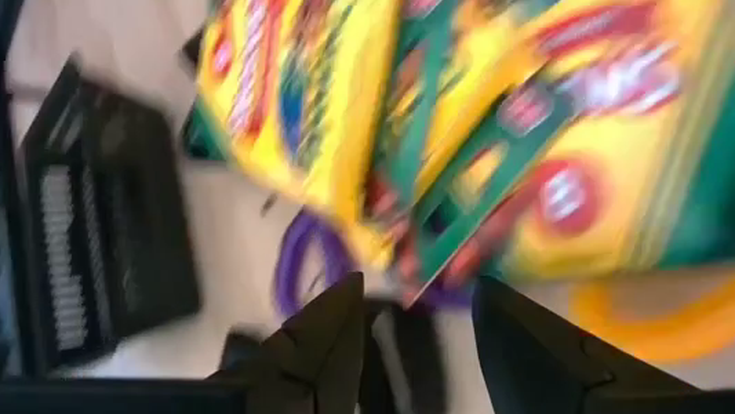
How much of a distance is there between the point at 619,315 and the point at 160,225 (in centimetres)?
21.5

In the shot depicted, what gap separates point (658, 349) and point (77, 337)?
0.986 feet

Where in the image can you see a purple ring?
[298,257]

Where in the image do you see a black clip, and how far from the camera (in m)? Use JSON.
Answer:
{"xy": [397, 377], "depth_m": 0.134}

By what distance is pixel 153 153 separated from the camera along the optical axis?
0.250 m

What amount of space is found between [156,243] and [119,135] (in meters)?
0.061

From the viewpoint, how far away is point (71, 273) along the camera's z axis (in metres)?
0.280

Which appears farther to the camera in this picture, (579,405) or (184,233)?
(184,233)

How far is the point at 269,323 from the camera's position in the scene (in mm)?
198

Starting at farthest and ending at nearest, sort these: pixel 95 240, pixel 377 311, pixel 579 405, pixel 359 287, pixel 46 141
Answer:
pixel 46 141, pixel 95 240, pixel 377 311, pixel 359 287, pixel 579 405

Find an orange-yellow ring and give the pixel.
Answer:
(687, 323)

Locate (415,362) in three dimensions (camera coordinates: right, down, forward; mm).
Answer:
(15, 48, 136)

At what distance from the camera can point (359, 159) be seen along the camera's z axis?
0.441ft

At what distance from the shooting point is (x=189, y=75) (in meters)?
0.257

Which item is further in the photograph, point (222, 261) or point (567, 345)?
point (222, 261)

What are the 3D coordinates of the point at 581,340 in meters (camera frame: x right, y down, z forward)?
(0.035, 0.022, 0.071)

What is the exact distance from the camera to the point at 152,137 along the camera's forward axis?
0.253 m

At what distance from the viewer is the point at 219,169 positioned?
0.231m

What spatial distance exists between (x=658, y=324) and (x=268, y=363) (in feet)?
0.299

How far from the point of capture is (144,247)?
22.3 centimetres
